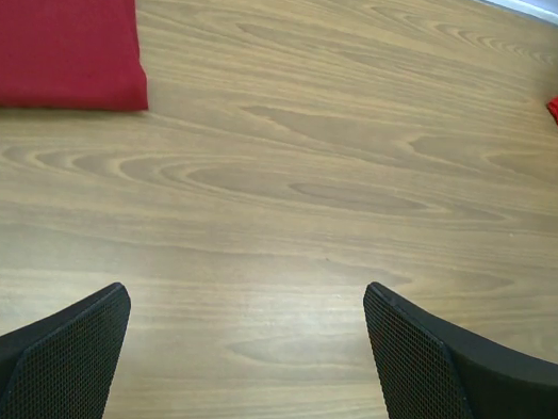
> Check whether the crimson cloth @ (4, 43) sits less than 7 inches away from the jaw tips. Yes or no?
no
